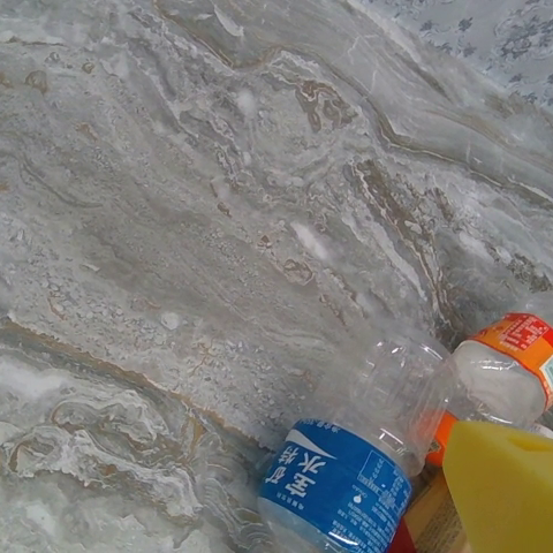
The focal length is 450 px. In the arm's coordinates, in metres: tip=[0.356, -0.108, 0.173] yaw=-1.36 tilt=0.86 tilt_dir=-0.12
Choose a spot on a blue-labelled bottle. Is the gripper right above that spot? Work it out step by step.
Blue-labelled bottle: pixel (333, 483)
Where the gripper would land: (109, 444)
Offset right in the image: about 0.092 m
Offset up in the image: about -0.016 m
Image right, in the arm's axes = (cos(yaw), sin(yaw)) = (cos(-1.36), sin(-1.36)) = (0.209, -0.978)
Image up, in the arm's axes = (-sin(yaw), cos(yaw)) = (0.978, 0.209)
Move = offset right * image right + offset up * image up = 0.092 * (0.209, -0.978) + (-0.016) * (0.978, 0.209) = (0.004, -0.093) m
Target = tip + move = (0.356, -0.108) + (0.004, -0.093) = (0.360, -0.201) m
Distance to move = sqrt(0.004^2 + (-0.093)^2) = 0.093 m
Lined up (within 0.02 m)? 0.093 >= 0.02, so no
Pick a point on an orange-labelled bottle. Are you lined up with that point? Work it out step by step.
Orange-labelled bottle: pixel (520, 361)
Where the gripper would land: (109, 444)
Offset right in the image: about 0.233 m
Offset up in the image: about 0.048 m
Image right, in the arm's axes = (cos(yaw), sin(yaw)) = (cos(-1.36), sin(-1.36)) = (0.209, -0.978)
Image up, in the arm's axes = (-sin(yaw), cos(yaw)) = (0.978, 0.209)
Move = offset right * image right + offset up * image up = 0.233 * (0.209, -0.978) + 0.048 * (0.978, 0.209) = (0.096, -0.218) m
Target = tip + move = (0.356, -0.108) + (0.096, -0.218) = (0.452, -0.326) m
Distance to move = sqrt(0.096^2 + (-0.218)^2) = 0.238 m
Lined up (within 0.02 m)? 0.238 >= 0.02, so no
